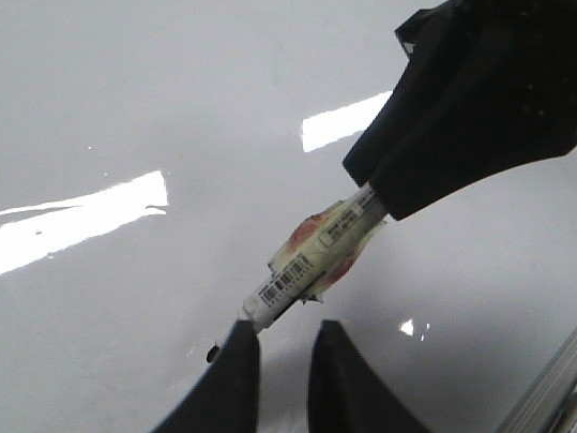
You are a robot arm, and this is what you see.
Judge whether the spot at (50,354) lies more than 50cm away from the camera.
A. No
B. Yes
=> A.
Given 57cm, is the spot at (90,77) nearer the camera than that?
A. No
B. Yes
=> B.
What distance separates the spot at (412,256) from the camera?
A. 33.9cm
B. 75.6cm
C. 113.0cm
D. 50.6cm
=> A.
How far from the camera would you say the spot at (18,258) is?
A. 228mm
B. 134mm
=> A.
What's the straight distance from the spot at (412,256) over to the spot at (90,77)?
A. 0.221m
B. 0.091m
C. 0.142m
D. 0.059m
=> A.
